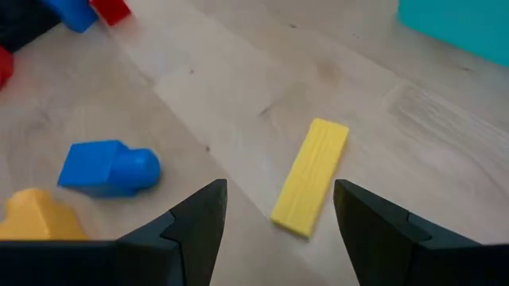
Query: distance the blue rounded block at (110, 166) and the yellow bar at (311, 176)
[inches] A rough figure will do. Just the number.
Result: 5
